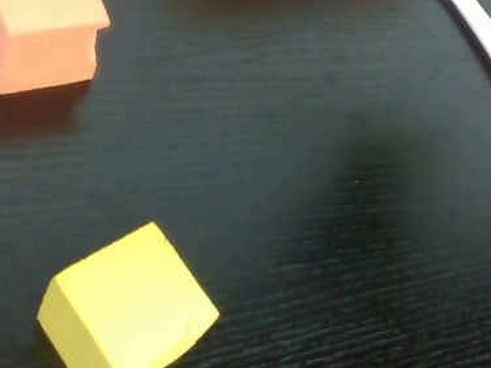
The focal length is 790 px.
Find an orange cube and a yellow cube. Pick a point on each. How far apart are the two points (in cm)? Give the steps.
Orange cube: pixel (39, 13), depth: about 27.8 cm
Yellow cube: pixel (127, 309), depth: about 23.1 cm
Difference in the image plane: about 10.2 cm
Depth difference = 27.8 - 23.1 = 4.7 cm
Total distance = sqrt(difference in the image plane^2 + depth difference^2) = sqrt(10.2^2 + 4.7^2) = 11.2 cm
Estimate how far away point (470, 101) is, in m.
0.391
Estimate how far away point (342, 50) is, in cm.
37.8
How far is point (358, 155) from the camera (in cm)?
34.5
